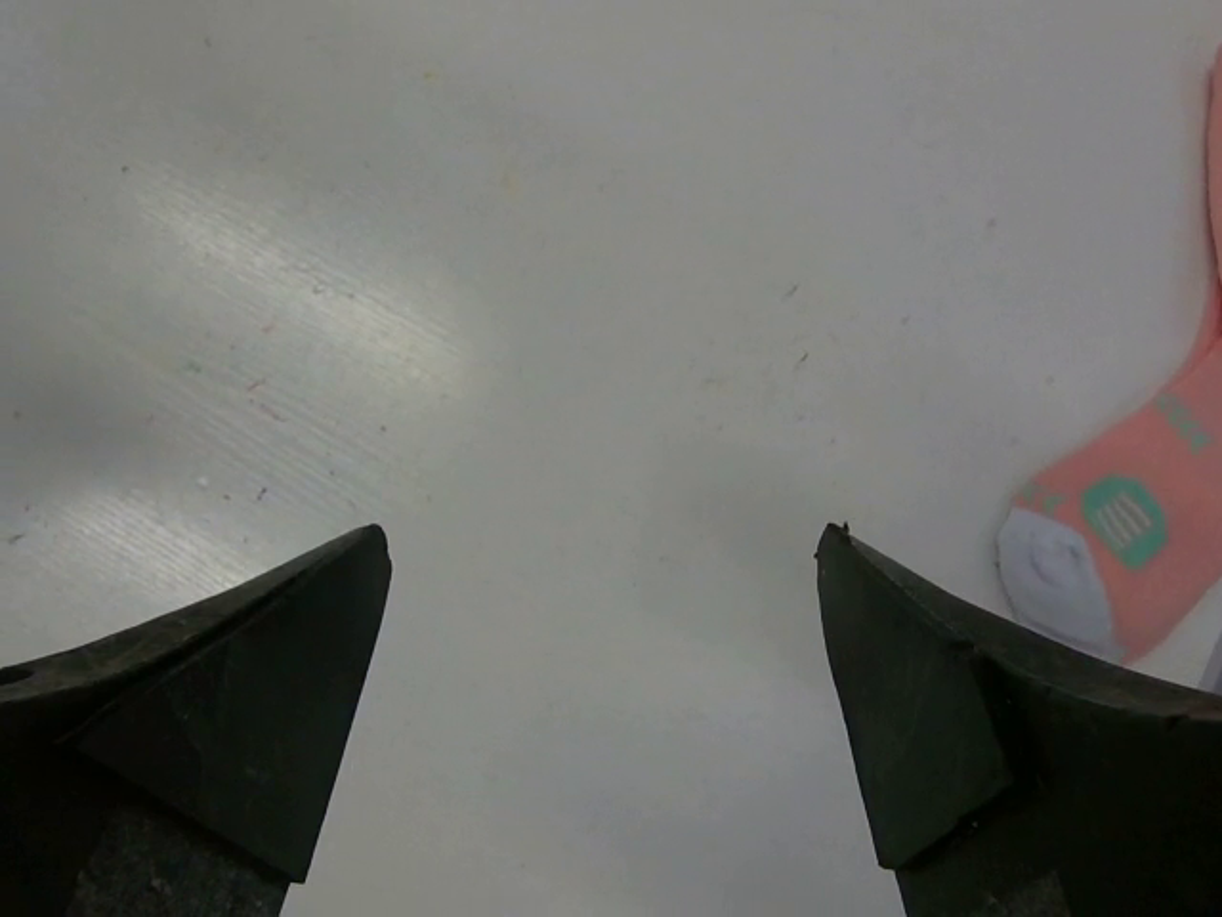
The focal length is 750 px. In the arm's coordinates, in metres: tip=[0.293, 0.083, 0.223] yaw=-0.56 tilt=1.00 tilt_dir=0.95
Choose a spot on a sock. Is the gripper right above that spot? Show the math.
Sock: pixel (1110, 543)
Spot straight below the gripper: (579, 546)
Error right in the image: about 0.261 m
Error up in the image: about 0.001 m
Image right, in the arm's axes = (cos(yaw), sin(yaw)) = (cos(-0.56), sin(-0.56)) = (0.847, -0.531)
Image up, in the arm's axes = (-sin(yaw), cos(yaw)) = (0.531, 0.847)
Move = error right * image right + error up * image up = 0.261 * (0.847, -0.531) + 0.001 * (0.531, 0.847) = (0.222, -0.138) m
Goal = tip + move = (0.293, 0.083) + (0.222, -0.138) = (0.515, -0.055) m
Distance to move = sqrt(0.222^2 + (-0.138)^2) = 0.261 m
Lined up (within 0.02 m)? 0.261 >= 0.02, so no
